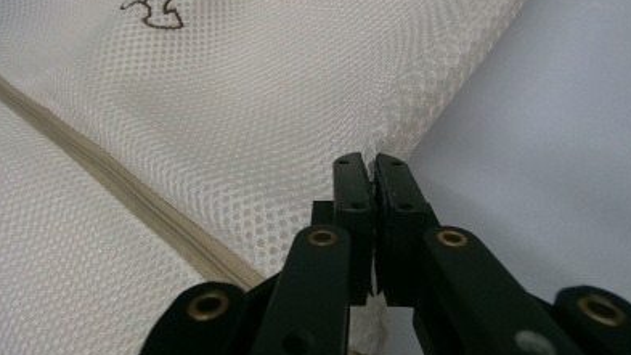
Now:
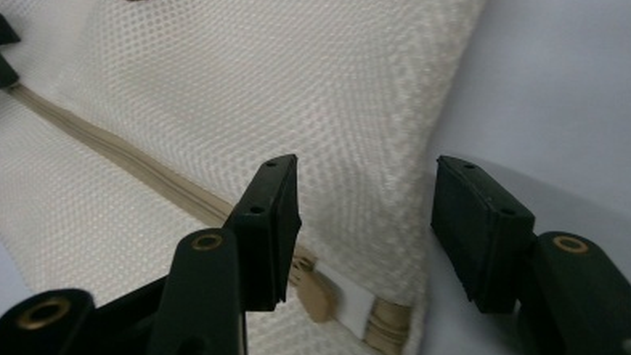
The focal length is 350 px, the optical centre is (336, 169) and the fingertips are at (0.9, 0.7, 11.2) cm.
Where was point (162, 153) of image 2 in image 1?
[144, 170]
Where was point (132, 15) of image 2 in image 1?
[148, 39]
